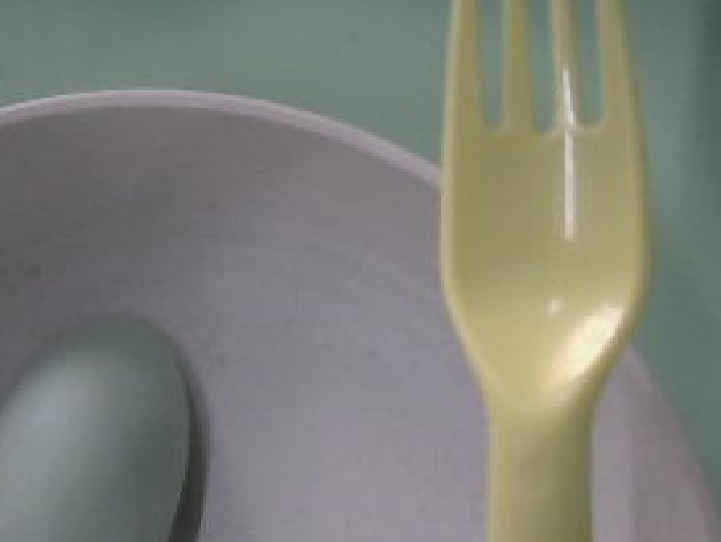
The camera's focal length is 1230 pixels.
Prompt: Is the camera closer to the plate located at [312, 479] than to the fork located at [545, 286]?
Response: No

